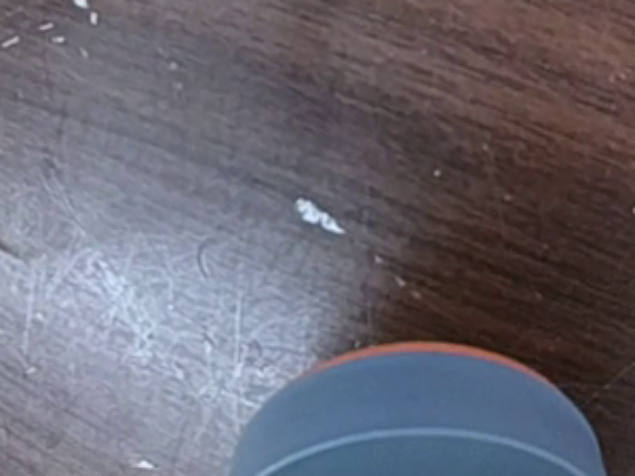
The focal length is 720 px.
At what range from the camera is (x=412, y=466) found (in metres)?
0.072

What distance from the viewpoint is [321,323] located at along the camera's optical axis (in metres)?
0.126

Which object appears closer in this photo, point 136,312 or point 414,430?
point 414,430

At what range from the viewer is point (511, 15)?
0.110 metres

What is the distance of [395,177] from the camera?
11.9 centimetres

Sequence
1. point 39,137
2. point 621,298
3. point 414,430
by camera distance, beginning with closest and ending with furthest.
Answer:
point 414,430 → point 621,298 → point 39,137

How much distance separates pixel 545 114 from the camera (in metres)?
0.111

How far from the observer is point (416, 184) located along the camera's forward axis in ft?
0.388

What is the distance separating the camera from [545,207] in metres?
0.114

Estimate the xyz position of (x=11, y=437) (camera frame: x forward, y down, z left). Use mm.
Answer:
(148, 45, 69)

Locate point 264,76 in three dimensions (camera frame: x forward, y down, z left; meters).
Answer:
(0.121, -0.028, 0.009)

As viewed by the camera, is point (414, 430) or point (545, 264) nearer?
point (414, 430)

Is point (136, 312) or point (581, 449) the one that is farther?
point (136, 312)

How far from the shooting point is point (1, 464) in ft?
0.493

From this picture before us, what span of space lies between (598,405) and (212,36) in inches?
3.71

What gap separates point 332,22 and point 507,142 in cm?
3.6

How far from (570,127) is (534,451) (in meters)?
0.060

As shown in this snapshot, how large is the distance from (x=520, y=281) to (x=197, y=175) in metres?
0.059

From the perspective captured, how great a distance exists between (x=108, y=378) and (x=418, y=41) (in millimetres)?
88

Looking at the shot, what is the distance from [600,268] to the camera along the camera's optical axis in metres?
0.113

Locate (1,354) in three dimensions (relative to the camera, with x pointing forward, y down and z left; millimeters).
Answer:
(145, 26, 69)

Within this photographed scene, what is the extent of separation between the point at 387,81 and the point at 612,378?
0.212ft

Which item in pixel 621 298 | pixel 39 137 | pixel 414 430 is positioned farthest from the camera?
pixel 39 137
